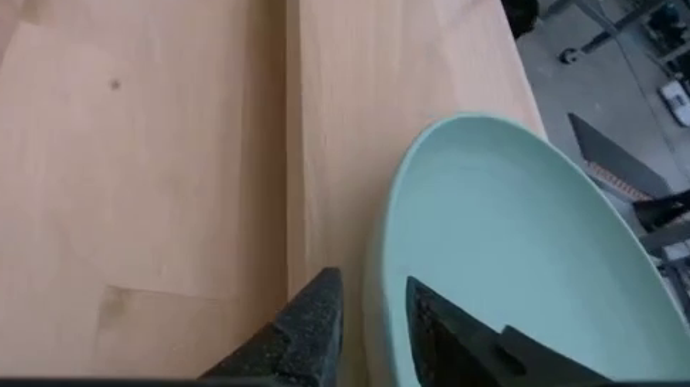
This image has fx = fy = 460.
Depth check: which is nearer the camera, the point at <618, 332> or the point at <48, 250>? The point at <48, 250>
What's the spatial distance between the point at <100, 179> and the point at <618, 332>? Around 23.0cm
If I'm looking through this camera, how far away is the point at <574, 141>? Around 280.2cm
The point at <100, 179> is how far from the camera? Around 15.6cm
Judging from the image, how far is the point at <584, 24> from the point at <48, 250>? Around 416.7cm
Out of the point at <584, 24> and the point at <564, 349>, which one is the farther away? The point at <584, 24>
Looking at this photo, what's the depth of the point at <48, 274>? Around 13.3cm
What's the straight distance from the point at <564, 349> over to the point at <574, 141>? Around 291.8cm
